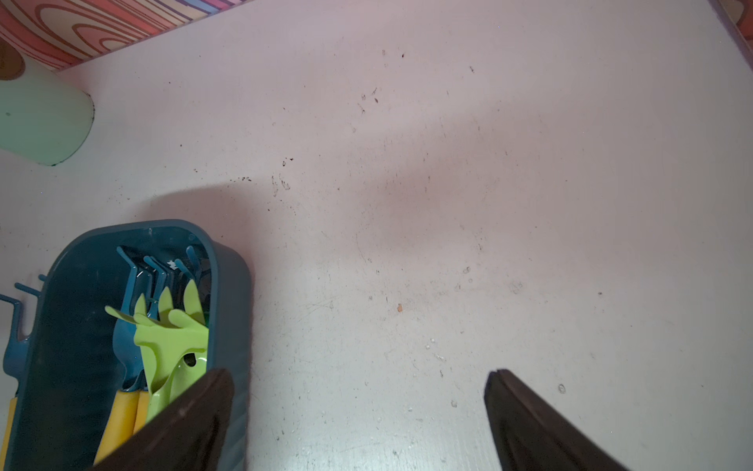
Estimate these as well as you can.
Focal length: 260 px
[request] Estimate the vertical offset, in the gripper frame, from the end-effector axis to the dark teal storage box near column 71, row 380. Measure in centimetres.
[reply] It's 12.4 cm down in the gripper's frame.
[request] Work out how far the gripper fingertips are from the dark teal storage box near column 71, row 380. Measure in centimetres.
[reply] 30.3 cm in a straight line.
